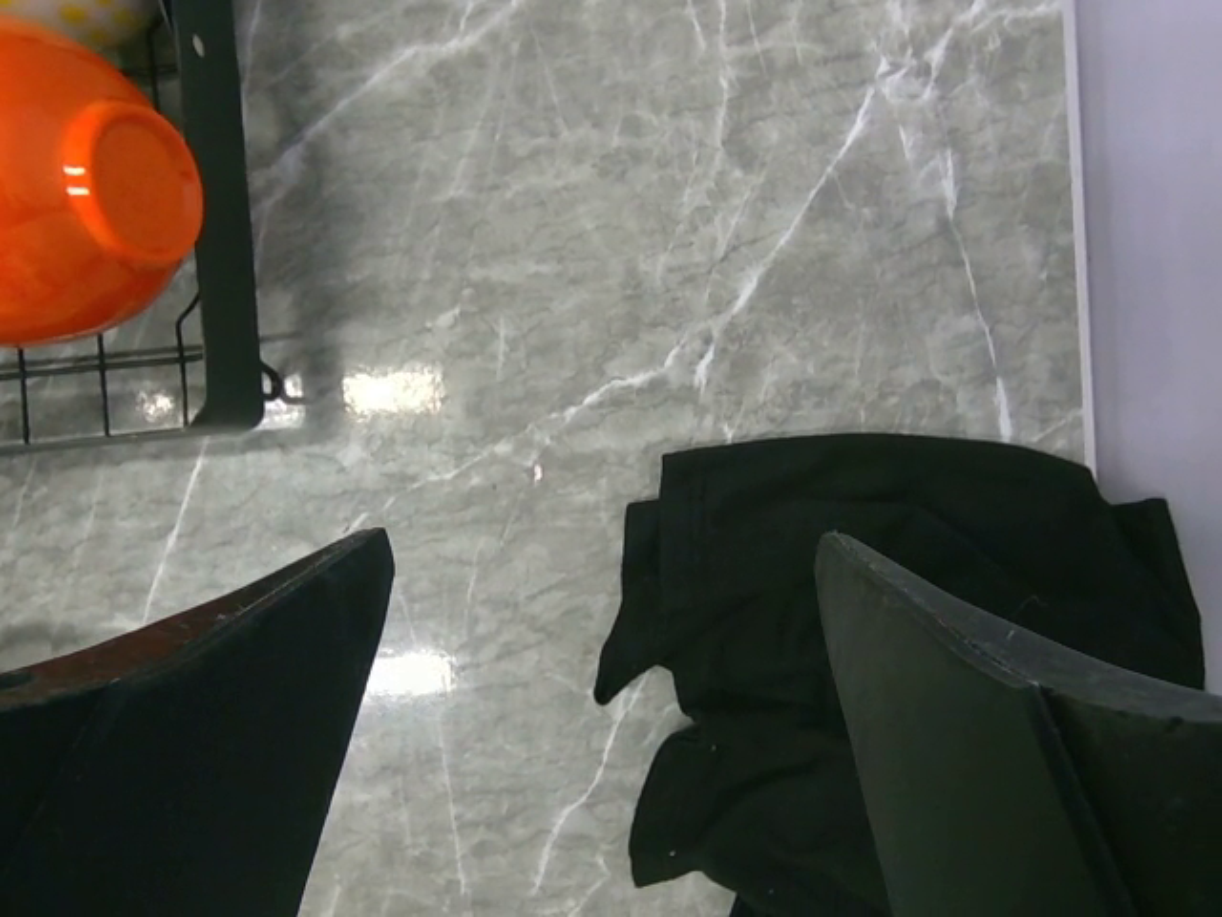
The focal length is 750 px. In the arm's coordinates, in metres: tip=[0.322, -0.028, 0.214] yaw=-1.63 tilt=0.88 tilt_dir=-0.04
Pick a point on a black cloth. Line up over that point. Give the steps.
Black cloth: pixel (753, 803)
Where the gripper would land: (626, 494)
Gap right in the image ≈ 0.058 m
Gap up in the image ≈ -0.139 m
Image right, in the arm's axes = (cos(yaw), sin(yaw)) = (cos(-1.63), sin(-1.63)) = (-0.059, -0.998)
Image up, in the arm's axes = (-sin(yaw), cos(yaw)) = (0.998, -0.059)
Move = gap right × image right + gap up × image up = 0.058 × (-0.059, -0.998) + (-0.139) × (0.998, -0.059) = (-0.142, -0.050) m
Target = tip + move = (0.322, -0.028) + (-0.142, -0.050) = (0.180, -0.078) m
Length of the move = √((-0.142)² + (-0.050)²) = 0.151 m
Lined up before the move (within 0.02 m)? 0.151 ≥ 0.02, so no
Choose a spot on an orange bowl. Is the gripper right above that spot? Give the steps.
Orange bowl: pixel (100, 176)
Where the gripper would land: (626, 494)
Gap right in the image ≈ -0.164 m
Gap up in the image ≈ 0.106 m
Image right, in the arm's axes = (cos(yaw), sin(yaw)) = (cos(-1.63), sin(-1.63)) = (-0.059, -0.998)
Image up, in the arm's axes = (-sin(yaw), cos(yaw)) = (0.998, -0.059)
Move = gap right × image right + gap up × image up = -0.164 × (-0.059, -0.998) + 0.106 × (0.998, -0.059) = (0.115, 0.157) m
Target = tip + move = (0.322, -0.028) + (0.115, 0.157) = (0.437, 0.129) m
Length of the move = √(0.115² + 0.157²) = 0.195 m
Lined up (within 0.02 m)? 0.195 ≥ 0.02, so no
